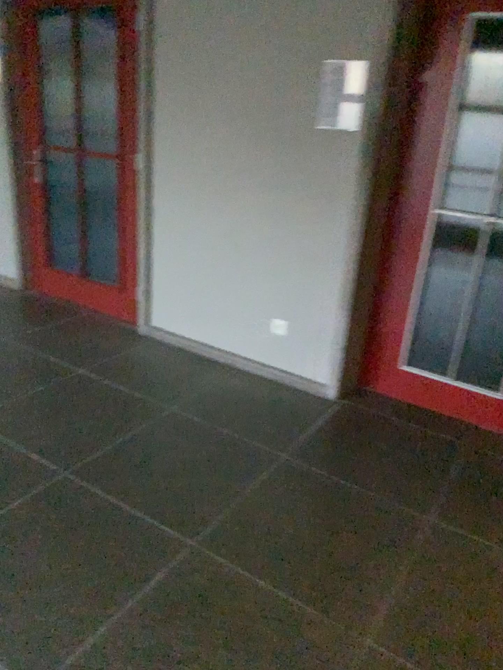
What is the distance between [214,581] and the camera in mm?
1853

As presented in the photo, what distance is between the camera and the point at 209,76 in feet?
9.87

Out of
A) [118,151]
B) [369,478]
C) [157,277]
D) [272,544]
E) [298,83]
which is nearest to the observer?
[272,544]

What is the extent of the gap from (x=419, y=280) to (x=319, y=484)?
127cm

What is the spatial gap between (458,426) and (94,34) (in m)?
3.09

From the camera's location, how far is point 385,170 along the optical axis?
9.29ft

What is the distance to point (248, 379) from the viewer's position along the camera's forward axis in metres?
3.25

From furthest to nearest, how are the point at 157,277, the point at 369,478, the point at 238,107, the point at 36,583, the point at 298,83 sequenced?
the point at 157,277 → the point at 238,107 → the point at 298,83 → the point at 369,478 → the point at 36,583

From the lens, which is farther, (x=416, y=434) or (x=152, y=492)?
(x=416, y=434)

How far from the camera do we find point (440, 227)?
2.90 metres

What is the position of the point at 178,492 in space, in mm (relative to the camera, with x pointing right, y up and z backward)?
(-295, -671, -2268)

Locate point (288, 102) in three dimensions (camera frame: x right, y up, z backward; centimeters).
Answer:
(19, 114, -282)

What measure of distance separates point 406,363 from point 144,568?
186 cm

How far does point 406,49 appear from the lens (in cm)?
259

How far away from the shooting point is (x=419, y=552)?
2.05 m

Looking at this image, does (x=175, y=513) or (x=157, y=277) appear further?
(x=157, y=277)

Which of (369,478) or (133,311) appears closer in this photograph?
(369,478)

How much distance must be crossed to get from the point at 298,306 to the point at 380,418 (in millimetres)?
755

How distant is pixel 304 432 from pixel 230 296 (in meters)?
0.99

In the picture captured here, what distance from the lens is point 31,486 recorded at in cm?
224

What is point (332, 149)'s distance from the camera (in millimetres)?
2785

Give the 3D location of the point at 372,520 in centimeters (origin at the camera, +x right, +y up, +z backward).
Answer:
(48, -76, -219)

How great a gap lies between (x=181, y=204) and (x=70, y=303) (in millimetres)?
1304
